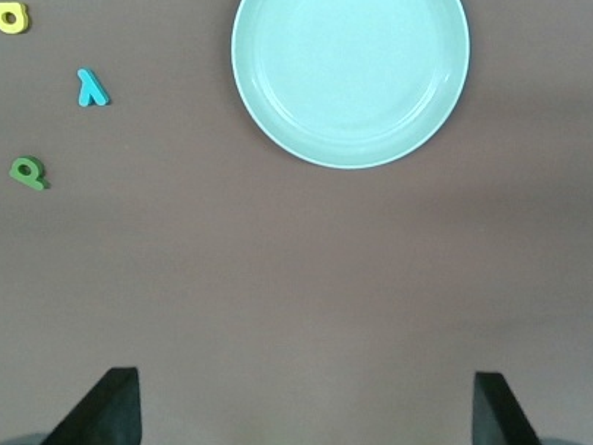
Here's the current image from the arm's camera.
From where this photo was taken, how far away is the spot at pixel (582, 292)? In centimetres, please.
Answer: 57.3 cm
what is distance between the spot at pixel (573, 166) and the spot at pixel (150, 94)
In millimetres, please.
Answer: 399 mm
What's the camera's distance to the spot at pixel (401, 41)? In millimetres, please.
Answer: 472 mm
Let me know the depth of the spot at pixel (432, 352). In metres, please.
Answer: 0.611 m
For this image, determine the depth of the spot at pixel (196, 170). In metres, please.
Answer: 0.537 m
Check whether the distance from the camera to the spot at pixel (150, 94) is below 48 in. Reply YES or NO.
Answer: YES
